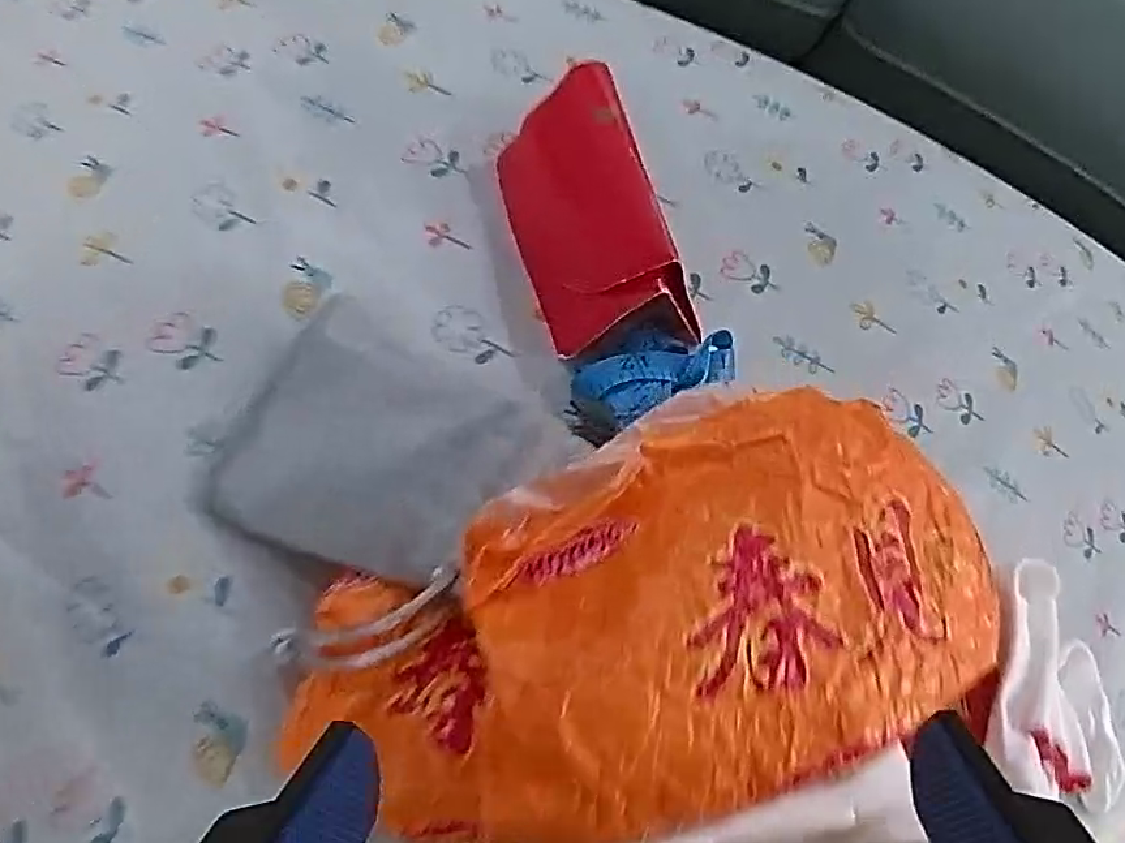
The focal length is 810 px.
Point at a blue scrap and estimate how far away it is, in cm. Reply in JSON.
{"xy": [657, 369], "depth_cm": 23.4}
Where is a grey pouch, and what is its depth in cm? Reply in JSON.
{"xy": [377, 441], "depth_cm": 20.4}
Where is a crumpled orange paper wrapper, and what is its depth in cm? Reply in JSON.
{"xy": [716, 623], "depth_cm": 14.5}
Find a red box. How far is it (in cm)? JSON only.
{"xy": [592, 219], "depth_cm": 23.4}
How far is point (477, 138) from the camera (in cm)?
26.7
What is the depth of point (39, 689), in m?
0.160
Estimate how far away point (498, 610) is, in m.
0.149
